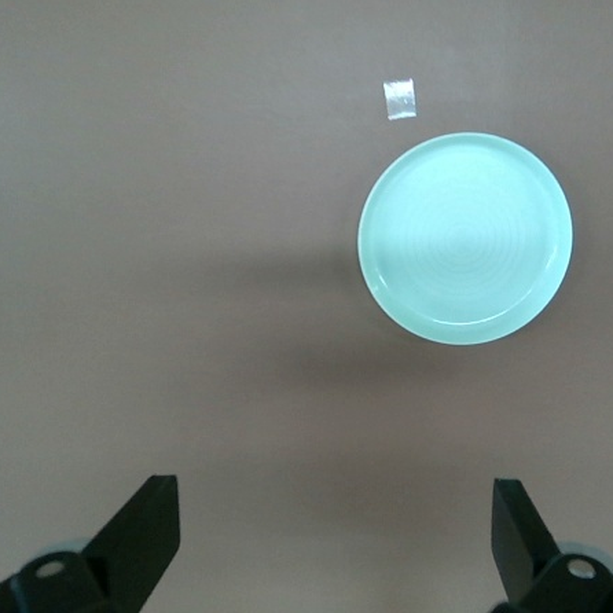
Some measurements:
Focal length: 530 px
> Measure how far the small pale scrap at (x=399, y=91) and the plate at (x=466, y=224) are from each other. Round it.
About 13 cm
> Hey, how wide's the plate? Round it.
About 19 cm
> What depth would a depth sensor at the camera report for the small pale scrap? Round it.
About 44 cm
